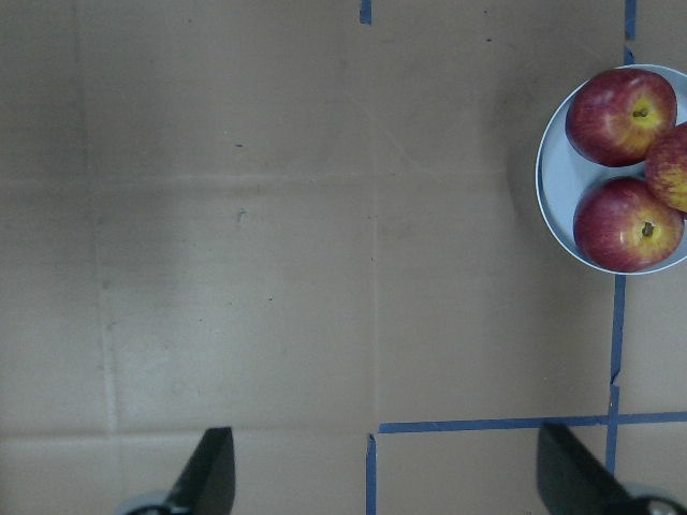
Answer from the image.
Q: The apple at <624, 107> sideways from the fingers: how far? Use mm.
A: 201 right
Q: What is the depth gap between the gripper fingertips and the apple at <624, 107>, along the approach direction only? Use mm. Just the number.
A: 234
